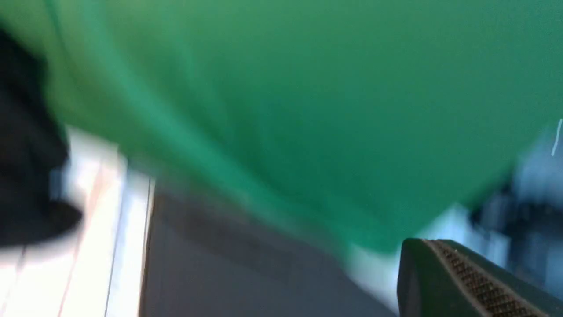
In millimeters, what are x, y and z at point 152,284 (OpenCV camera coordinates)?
(-155, 144, 474)

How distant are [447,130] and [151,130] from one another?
1.574 feet

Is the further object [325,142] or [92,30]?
[325,142]

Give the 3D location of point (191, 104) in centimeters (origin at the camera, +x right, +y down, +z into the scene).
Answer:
(-13.4, -8.7, 58.8)

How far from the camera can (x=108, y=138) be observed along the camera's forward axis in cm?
60.9

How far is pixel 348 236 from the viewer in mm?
800

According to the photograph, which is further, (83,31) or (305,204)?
(305,204)

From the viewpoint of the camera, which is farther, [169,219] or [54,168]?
[169,219]

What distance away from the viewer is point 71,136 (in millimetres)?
581

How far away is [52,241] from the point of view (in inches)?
16.82

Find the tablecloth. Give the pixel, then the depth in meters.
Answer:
(293, 117), 0.616 meters

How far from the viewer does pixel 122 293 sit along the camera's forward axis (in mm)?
439

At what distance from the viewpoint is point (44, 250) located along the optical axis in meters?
0.420

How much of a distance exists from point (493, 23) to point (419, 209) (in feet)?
1.171

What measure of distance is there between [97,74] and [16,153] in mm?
186

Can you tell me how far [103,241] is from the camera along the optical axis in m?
0.455

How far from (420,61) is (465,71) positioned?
7.8 centimetres

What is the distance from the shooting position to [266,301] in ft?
1.887
